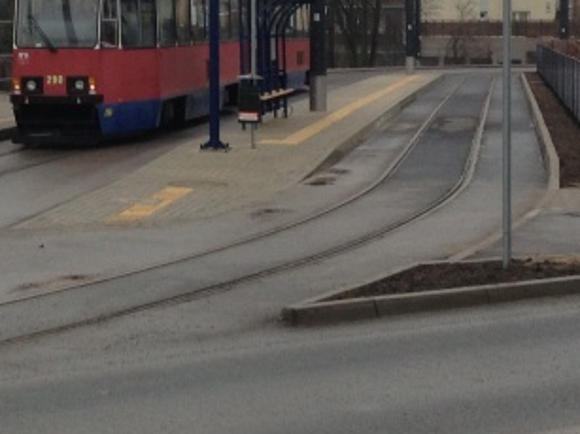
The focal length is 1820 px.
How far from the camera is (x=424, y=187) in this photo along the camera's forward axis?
2259cm

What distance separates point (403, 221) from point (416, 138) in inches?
473

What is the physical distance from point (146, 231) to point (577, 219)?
4.34 m

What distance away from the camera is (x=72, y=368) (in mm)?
10989

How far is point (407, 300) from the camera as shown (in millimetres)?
13096

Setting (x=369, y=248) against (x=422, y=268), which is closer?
(x=422, y=268)

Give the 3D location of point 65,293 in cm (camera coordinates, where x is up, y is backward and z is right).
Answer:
(-60, -1418, -175)

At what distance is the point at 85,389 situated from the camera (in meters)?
10.3

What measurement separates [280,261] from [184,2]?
16.1 m

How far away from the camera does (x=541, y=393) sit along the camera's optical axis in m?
10.0

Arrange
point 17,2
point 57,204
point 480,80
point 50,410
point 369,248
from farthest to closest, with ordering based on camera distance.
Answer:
point 480,80, point 17,2, point 57,204, point 369,248, point 50,410

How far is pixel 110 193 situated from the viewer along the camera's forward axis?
845 inches

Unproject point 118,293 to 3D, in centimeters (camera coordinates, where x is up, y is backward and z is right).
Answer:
(-59, -1412, -133)

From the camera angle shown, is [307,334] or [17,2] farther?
[17,2]

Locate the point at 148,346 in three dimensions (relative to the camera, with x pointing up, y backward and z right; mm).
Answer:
(-838, -11801, -918)

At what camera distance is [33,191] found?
22199mm

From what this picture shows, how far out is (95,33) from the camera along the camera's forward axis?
28.1 meters

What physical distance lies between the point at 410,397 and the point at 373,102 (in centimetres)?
3127

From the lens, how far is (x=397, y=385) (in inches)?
406

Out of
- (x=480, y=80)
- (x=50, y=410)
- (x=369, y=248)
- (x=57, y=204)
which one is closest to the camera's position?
(x=50, y=410)

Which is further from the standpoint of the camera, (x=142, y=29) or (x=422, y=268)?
(x=142, y=29)

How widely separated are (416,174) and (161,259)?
28.8ft

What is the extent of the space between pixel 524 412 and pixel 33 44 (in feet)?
64.9
